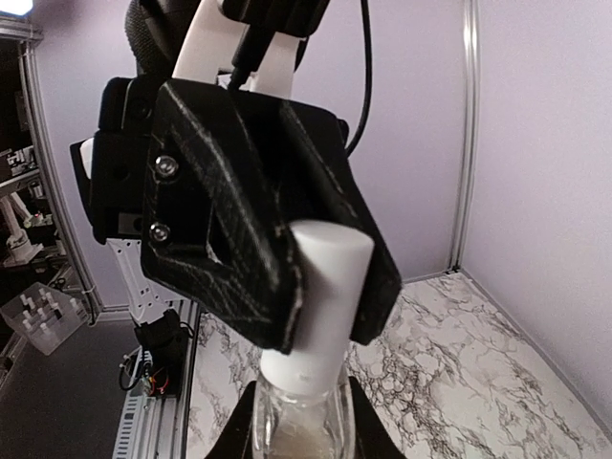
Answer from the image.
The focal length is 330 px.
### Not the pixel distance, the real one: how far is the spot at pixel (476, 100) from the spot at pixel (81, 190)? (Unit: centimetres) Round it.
86

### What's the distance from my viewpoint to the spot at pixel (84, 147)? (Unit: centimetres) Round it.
36

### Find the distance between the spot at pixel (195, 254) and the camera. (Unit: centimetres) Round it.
10

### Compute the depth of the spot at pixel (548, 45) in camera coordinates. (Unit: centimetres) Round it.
44

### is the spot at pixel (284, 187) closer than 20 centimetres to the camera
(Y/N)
Y

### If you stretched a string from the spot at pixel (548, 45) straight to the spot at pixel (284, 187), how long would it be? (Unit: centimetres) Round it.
69

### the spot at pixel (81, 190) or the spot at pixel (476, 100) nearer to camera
spot at pixel (81, 190)

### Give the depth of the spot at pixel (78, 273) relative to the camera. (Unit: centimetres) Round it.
72

